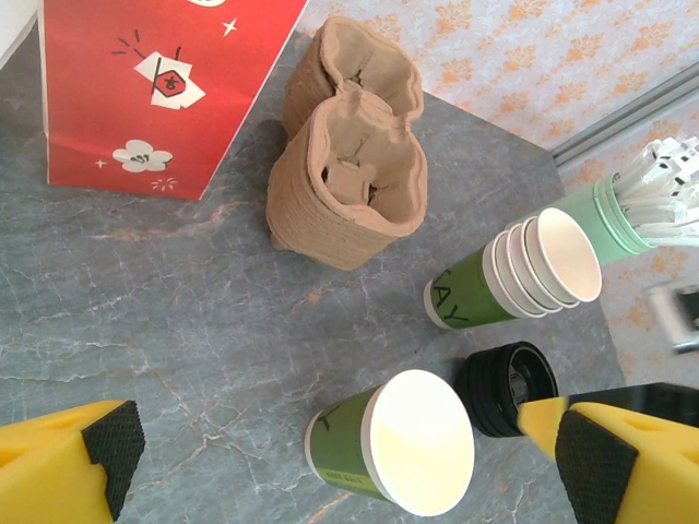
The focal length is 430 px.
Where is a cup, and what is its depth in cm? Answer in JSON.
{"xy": [394, 442], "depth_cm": 26.6}
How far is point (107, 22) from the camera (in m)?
0.20
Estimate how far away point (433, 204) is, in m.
0.56
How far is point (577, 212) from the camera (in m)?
0.53
